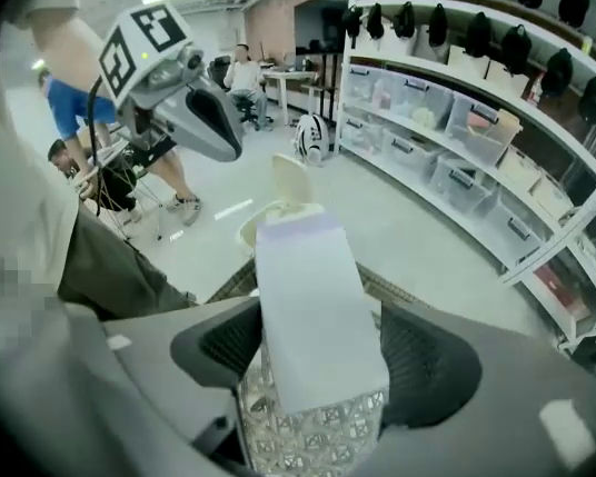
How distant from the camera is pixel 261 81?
1.803 metres

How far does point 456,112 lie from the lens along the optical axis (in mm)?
533

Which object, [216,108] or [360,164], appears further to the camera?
[360,164]

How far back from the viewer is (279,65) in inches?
87.86

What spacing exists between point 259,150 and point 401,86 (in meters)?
1.566

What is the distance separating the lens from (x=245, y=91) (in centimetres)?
173.2

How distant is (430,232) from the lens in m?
1.010

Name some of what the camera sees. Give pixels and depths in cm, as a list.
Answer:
- white carton [309,292]: 9.6 cm

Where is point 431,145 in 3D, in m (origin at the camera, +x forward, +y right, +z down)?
(0.880, 0.979, -0.679)

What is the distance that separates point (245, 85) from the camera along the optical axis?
1.728 metres

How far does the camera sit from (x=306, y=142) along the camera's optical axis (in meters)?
1.432

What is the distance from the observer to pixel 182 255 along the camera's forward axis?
1.062 m

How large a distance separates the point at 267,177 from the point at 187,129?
1.429 m

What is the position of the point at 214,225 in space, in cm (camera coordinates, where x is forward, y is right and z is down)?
(119.3, -62.1, -8.8)

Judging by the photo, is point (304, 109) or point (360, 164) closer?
point (360, 164)

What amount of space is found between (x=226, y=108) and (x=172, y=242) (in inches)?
50.35

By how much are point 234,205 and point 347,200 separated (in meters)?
0.899

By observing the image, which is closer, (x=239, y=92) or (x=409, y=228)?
(x=409, y=228)
